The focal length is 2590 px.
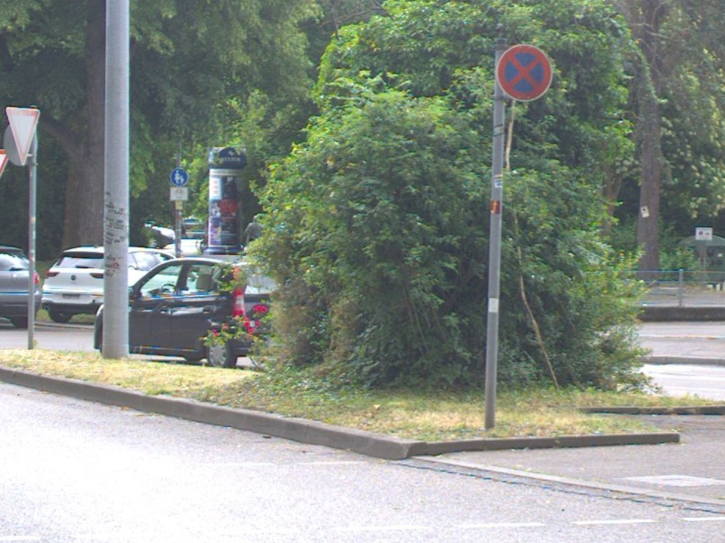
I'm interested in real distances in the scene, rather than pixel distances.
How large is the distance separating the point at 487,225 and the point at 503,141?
0.93 metres

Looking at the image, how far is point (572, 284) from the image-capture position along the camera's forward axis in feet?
73.6

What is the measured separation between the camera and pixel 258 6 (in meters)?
53.0

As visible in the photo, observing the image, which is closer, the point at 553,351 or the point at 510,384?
the point at 510,384

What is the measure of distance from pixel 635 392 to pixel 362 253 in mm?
3458

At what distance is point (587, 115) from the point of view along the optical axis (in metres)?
23.4

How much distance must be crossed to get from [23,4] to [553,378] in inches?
1189

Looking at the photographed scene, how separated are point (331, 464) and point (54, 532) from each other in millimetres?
5151

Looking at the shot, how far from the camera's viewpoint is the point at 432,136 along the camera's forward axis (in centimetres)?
2228

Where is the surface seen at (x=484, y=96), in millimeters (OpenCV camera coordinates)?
(1092, -1564, 23141)

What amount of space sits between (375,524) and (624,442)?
16.0 ft

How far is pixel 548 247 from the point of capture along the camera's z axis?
76.0 ft

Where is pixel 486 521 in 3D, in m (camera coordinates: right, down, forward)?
(0.70, 1.40, 14.54)

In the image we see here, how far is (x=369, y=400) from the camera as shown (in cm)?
2178

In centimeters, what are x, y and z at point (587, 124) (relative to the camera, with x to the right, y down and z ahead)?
(204, -133, 2336)

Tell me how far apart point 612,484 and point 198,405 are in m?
7.64

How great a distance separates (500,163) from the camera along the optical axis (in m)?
22.6

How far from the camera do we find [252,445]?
793 inches

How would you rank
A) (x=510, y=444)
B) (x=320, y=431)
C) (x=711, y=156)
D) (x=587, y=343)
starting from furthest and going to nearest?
(x=711, y=156)
(x=587, y=343)
(x=320, y=431)
(x=510, y=444)

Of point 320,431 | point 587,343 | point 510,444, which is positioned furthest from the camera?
point 587,343

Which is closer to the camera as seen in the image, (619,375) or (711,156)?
(619,375)

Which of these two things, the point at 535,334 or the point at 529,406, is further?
the point at 535,334

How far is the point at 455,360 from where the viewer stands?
73.1 ft
